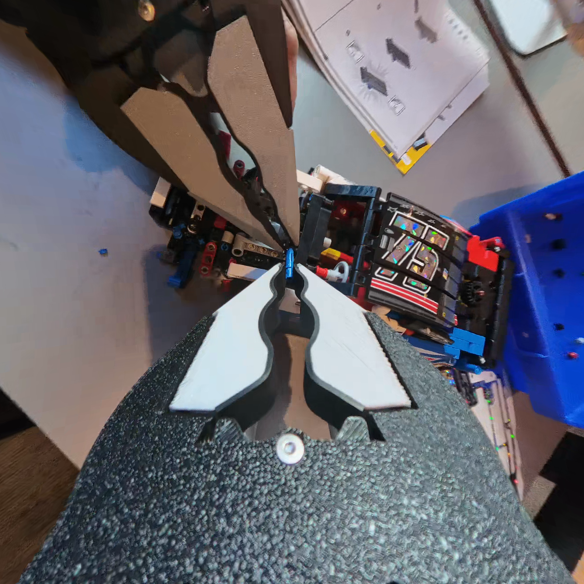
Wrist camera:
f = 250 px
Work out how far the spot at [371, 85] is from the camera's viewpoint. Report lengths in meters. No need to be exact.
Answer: 0.24 m
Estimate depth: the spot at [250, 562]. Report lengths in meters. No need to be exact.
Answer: 0.04 m
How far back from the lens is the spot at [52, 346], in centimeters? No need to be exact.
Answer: 16 cm
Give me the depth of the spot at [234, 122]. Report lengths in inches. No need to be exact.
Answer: 4 in
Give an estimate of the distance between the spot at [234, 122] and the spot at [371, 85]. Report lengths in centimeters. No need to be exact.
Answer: 21 cm
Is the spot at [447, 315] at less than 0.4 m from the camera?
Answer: Yep
